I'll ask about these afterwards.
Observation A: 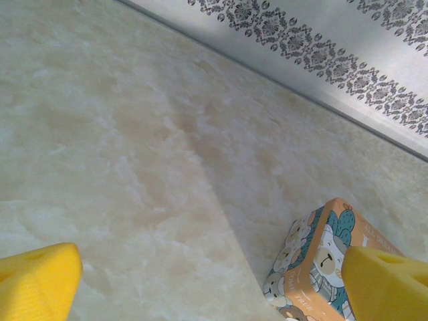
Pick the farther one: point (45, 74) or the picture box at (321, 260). point (45, 74)
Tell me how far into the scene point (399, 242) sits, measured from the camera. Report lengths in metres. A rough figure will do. about 0.44 m
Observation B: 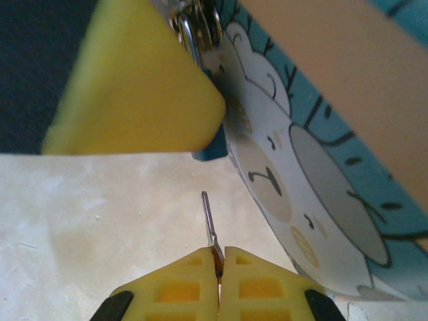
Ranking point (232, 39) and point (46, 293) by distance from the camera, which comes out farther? point (46, 293)
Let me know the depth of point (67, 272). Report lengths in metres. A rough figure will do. about 0.13 m
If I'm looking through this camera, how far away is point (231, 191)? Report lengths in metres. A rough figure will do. about 0.13 m
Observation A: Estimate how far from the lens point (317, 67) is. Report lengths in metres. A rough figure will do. about 0.54 m
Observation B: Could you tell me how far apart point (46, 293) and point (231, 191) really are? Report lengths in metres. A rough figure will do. about 0.10 m
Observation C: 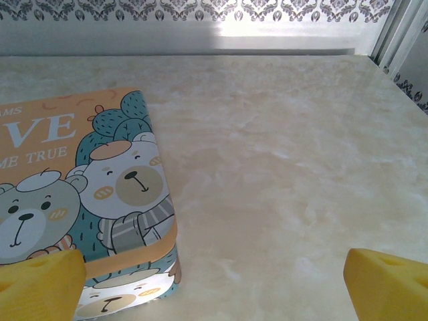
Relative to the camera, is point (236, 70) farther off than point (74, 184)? yes
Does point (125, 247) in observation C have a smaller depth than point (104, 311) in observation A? yes
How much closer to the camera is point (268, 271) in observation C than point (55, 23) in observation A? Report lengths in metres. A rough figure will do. 0.18 m
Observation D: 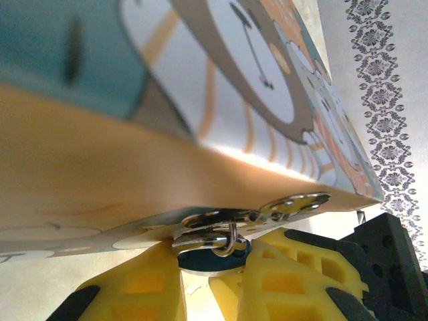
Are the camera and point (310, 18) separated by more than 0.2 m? yes
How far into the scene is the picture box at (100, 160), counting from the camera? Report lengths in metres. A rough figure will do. about 0.04 m
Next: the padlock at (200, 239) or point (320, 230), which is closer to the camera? the padlock at (200, 239)
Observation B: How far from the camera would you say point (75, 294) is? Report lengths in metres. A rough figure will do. about 0.12 m
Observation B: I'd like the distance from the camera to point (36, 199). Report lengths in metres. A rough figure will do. about 0.14 m
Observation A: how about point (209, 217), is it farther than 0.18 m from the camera yes
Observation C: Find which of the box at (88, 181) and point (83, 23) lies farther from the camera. point (83, 23)
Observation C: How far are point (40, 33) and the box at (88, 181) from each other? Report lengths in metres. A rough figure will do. about 0.40 m
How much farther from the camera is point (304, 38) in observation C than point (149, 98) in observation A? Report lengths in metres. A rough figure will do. 0.07 m
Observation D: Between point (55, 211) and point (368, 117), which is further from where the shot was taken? point (368, 117)
